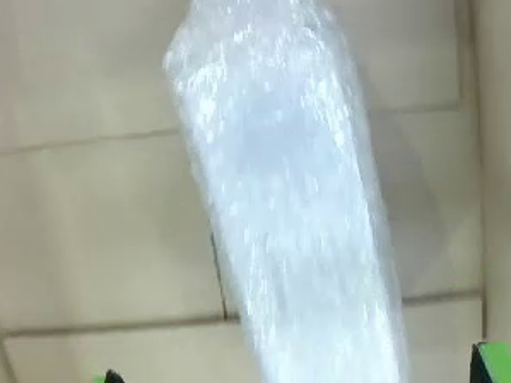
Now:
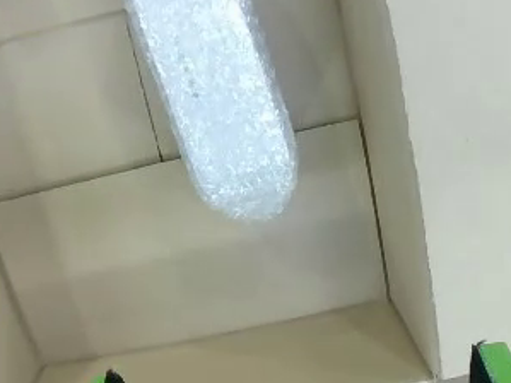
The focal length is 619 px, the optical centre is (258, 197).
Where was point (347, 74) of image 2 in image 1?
[479, 240]
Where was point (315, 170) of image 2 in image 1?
[419, 350]
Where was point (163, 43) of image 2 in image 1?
[250, 237]
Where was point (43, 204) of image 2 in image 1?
[74, 348]
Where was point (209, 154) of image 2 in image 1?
[298, 381]
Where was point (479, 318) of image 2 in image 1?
out of view
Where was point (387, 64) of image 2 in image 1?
out of view
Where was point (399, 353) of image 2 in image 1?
out of view
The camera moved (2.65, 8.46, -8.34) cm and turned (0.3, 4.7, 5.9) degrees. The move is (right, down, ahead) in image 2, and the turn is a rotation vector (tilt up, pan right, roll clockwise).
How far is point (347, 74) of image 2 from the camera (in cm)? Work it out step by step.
Same point in image 1: (479, 240)
Lens distortion: too large to triangulate
Depth ≈ 36.0 cm
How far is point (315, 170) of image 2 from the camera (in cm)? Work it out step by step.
Same point in image 1: (419, 350)
Lens distortion: too large to triangulate
Depth ≈ 37.7 cm
